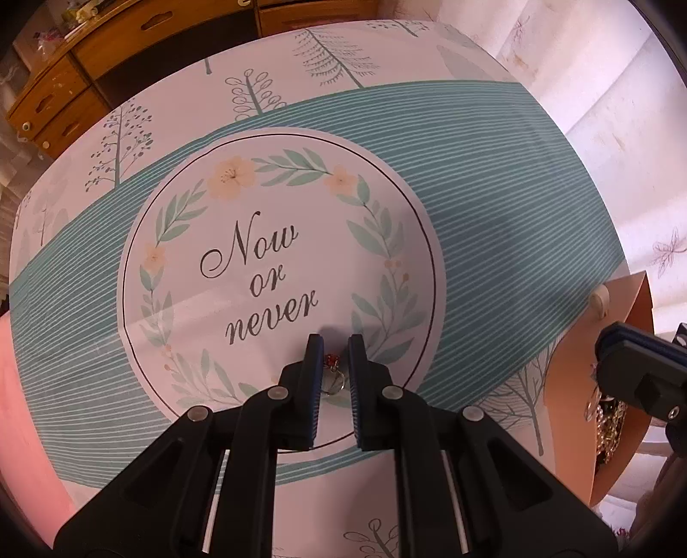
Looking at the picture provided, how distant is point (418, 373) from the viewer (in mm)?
128

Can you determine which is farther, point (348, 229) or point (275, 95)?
point (275, 95)

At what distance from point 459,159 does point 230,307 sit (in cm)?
17.4

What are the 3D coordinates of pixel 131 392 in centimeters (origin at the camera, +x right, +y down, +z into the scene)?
(-13.1, 7.8, 11.6)

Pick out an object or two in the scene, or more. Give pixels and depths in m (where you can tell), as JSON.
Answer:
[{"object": "curtain", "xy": [609, 86]}, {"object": "teal striped cloth", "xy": [493, 240], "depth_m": 0.147}, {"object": "box", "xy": [575, 415]}, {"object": "red stone", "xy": [331, 360], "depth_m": 0.127}]

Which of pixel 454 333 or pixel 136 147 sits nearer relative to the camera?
pixel 454 333

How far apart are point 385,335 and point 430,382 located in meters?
0.037

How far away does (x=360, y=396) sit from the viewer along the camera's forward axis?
3.08 inches

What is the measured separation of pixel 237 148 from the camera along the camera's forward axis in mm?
154

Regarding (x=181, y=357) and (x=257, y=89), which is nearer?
(x=181, y=357)

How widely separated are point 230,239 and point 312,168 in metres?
0.065

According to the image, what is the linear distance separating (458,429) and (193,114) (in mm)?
248

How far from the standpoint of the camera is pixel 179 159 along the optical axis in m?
0.151

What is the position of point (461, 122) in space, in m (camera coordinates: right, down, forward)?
(0.099, -0.117, 0.168)

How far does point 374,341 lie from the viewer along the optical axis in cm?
13.1

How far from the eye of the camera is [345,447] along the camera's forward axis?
11.7 cm

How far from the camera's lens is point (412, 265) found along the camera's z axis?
0.140 m

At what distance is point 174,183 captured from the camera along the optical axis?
147 millimetres
